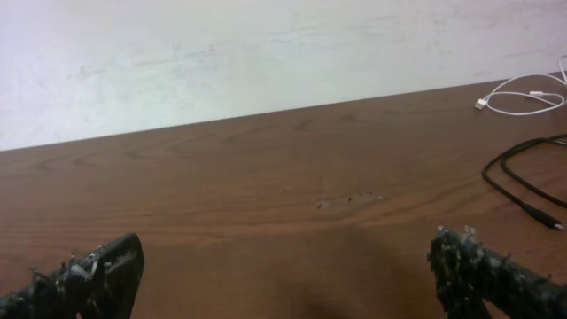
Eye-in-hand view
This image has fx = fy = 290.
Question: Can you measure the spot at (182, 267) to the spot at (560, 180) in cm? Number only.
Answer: 43.6

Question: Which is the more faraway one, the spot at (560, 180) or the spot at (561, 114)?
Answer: spot at (561, 114)

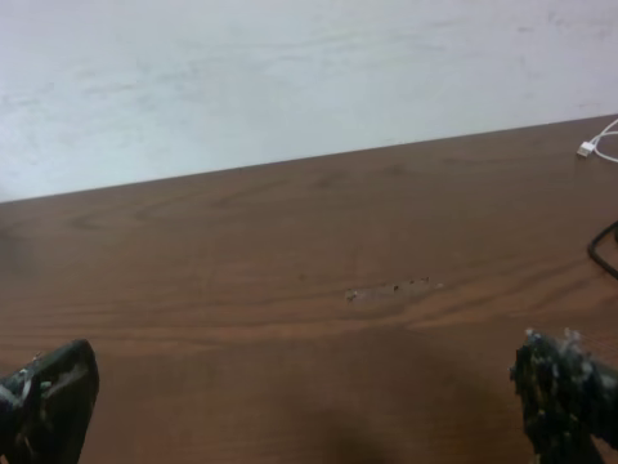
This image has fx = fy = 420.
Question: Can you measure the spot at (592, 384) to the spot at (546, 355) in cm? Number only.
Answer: 1.4

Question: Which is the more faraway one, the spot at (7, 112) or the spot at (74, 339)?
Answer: spot at (7, 112)

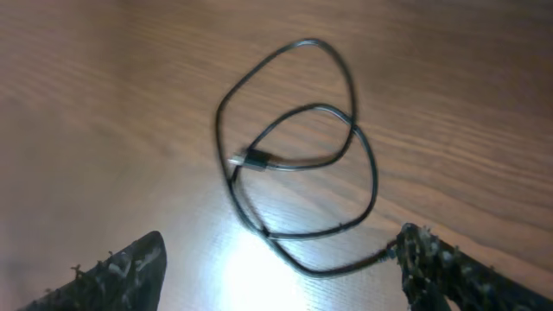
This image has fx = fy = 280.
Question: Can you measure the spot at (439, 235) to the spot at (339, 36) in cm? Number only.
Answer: 19.2

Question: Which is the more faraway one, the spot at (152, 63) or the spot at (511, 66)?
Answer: spot at (152, 63)

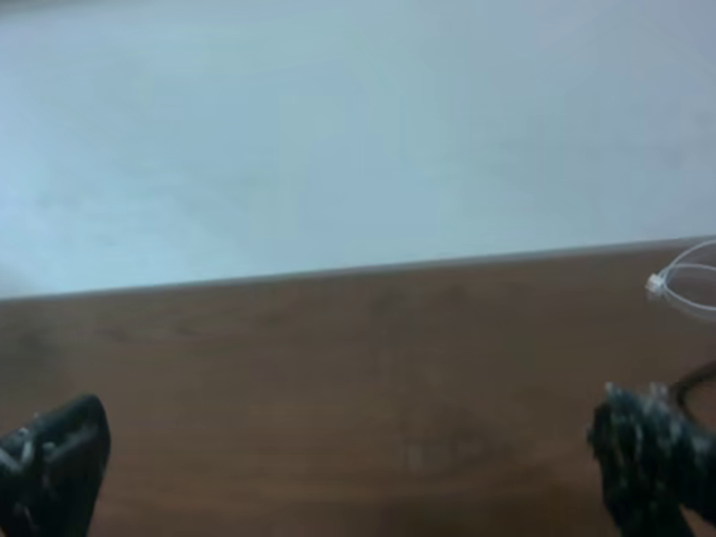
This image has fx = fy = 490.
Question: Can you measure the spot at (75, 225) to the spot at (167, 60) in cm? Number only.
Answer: 26.4

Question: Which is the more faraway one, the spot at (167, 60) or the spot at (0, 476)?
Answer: spot at (167, 60)

